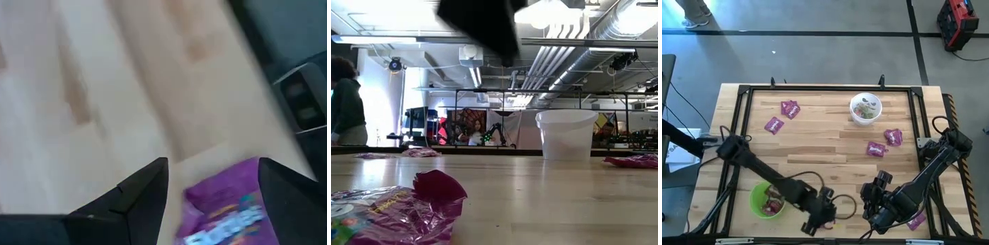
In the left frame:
The left-right offset of the purple packet near (228, 214) with respect to the end effector is 14 millimetres right.
For the fingertips to be even with the purple packet near (228, 214), the arm must advance 39 millimetres.
